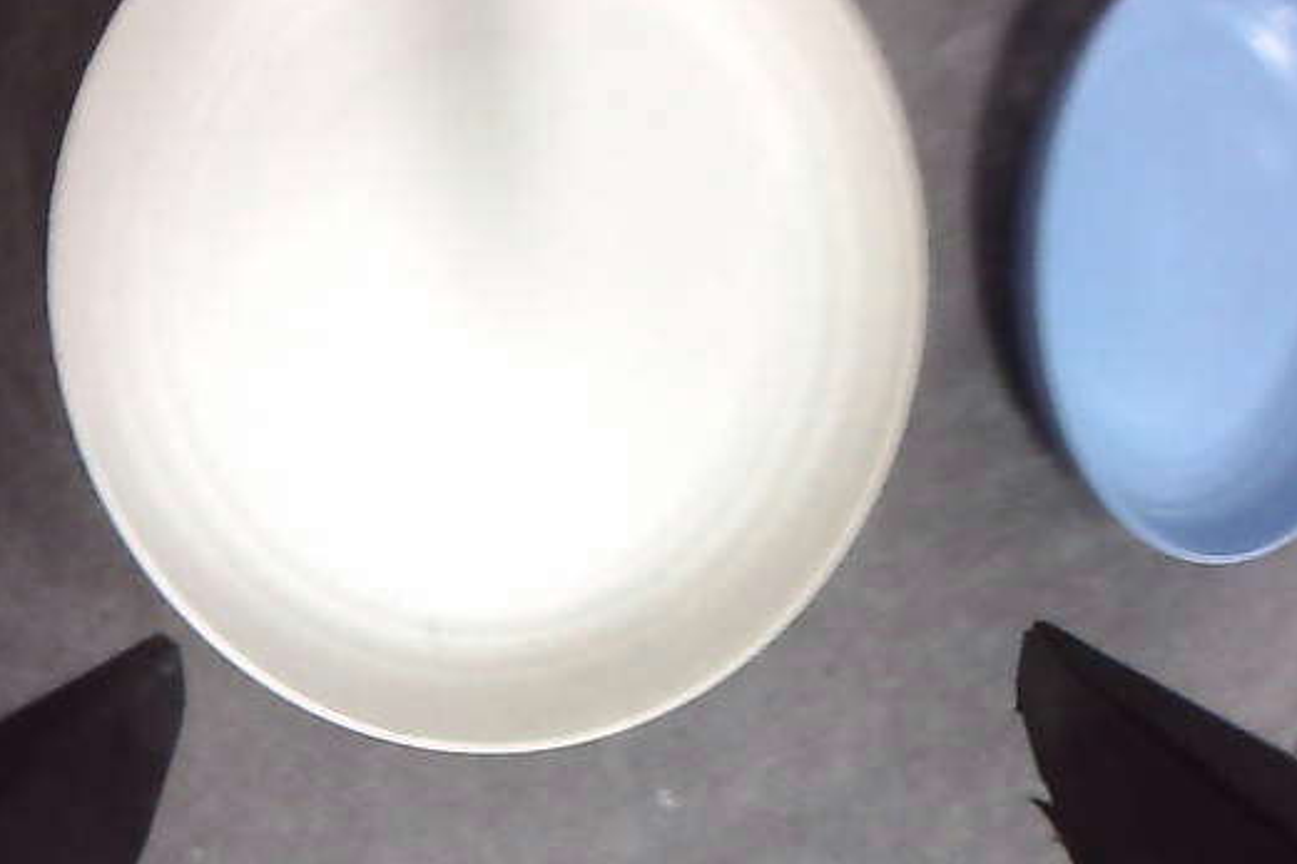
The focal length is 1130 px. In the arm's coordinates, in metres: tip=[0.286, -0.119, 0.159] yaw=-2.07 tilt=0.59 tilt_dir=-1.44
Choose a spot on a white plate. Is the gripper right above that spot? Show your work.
White plate: at (491, 265)
Where the gripper would land: (310, 517)
Offset right in the image: about 0.041 m
Offset up in the image: about 0.056 m
Image right, in the arm's axes = (cos(yaw), sin(yaw)) = (cos(-2.07), sin(-2.07)) = (-0.479, -0.878)
Image up, in the arm's axes = (-sin(yaw), cos(yaw)) = (0.878, -0.479)
Move = offset right * image right + offset up * image up = 0.041 * (-0.479, -0.878) + 0.056 * (0.878, -0.479) = (0.030, -0.063) m
Goal = tip + move = (0.286, -0.119) + (0.030, -0.063) = (0.316, -0.182) m
Distance to move = sqrt(0.030^2 + (-0.063)^2) = 0.070 m
Lined up (within 0.02 m)? 0.070 >= 0.02, so no
